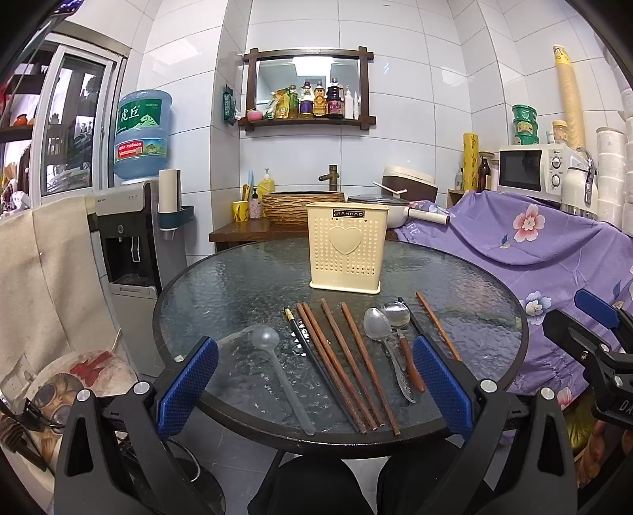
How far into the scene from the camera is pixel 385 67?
1064mm

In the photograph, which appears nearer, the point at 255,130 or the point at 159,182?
the point at 159,182

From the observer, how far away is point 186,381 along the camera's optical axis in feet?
0.258

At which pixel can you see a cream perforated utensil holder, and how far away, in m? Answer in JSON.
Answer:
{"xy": [344, 247], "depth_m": 0.415}

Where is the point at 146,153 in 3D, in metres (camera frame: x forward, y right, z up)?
(0.709, -0.670, 0.445)

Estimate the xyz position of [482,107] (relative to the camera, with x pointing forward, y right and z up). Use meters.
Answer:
(0.989, 1.030, 0.987)

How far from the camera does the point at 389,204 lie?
92.7 cm

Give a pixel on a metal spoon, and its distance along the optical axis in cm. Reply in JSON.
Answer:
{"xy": [375, 329], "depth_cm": 30.7}

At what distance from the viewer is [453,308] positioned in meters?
0.375

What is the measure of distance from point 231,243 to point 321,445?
0.954m

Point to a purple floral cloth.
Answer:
(533,246)

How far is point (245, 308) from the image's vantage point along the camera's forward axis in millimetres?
386

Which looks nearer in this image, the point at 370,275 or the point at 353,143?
the point at 370,275

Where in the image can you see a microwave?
(529, 168)

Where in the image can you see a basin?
[303, 206]

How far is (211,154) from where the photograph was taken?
0.915m

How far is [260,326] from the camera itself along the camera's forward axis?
0.338m

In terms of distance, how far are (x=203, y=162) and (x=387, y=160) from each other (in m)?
0.991

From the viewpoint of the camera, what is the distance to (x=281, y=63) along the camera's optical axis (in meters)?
1.071

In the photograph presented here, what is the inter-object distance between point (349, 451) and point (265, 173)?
4.523ft

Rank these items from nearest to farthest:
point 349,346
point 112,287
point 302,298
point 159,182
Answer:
1. point 349,346
2. point 302,298
3. point 159,182
4. point 112,287

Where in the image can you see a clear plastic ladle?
[277,365]

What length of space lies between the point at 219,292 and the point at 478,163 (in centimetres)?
143.8
